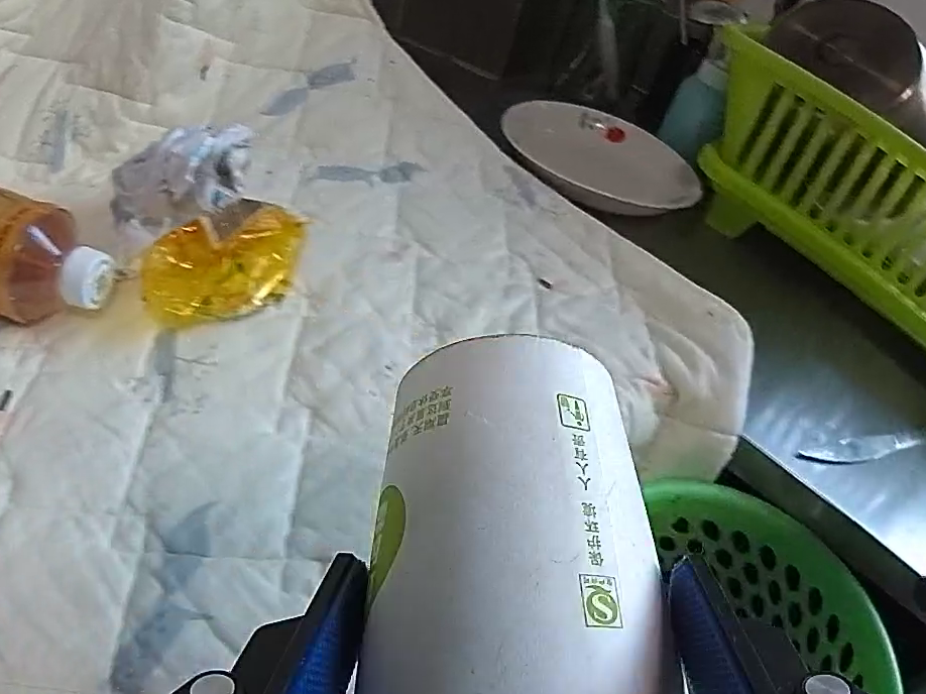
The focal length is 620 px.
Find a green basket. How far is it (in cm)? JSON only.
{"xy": [799, 594], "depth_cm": 37.6}
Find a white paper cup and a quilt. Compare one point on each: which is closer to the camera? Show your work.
White paper cup: pixel (516, 564), depth ≈ 10.2 cm
Quilt: pixel (12, 413), depth ≈ 22.6 cm
Compare the depths: 10.2 < 22.6
Closer to the camera: white paper cup
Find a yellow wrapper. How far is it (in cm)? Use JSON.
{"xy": [224, 251], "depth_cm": 28.0}
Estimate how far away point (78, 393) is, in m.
0.246
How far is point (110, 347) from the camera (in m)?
0.268
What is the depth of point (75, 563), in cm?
19.9
